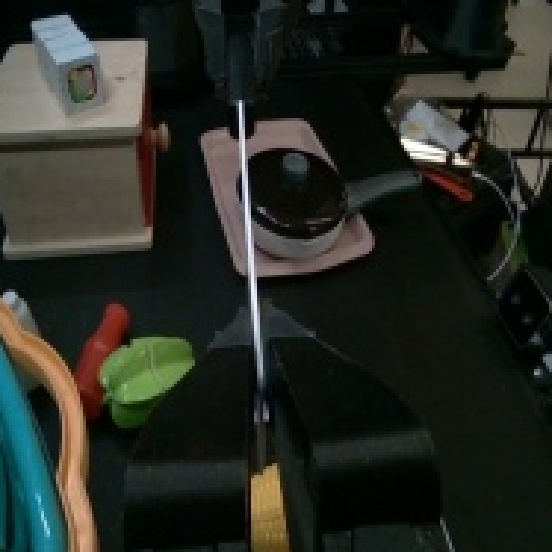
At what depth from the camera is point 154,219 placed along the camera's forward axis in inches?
18.94

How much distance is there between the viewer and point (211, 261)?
454 mm

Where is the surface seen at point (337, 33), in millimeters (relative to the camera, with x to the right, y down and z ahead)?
(110, -324, 819)

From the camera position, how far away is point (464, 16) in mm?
711

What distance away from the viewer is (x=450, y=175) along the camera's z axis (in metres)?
0.946

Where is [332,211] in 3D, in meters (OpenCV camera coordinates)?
(0.054, -0.047, 0.451)

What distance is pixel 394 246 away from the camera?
48.8 cm

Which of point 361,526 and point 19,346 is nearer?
point 361,526

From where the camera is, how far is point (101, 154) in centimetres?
39.6

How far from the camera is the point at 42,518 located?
176mm

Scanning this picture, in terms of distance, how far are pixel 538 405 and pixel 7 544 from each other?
0.394 metres

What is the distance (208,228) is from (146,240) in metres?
0.066

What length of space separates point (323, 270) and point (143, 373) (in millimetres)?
197

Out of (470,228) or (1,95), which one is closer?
(1,95)

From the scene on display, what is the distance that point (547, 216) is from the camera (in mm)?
1185

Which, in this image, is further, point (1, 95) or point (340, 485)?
point (1, 95)

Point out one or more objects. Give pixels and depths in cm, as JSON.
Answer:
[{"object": "black pan", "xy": [296, 190], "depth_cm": 45.6}]

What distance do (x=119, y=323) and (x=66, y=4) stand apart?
576 millimetres
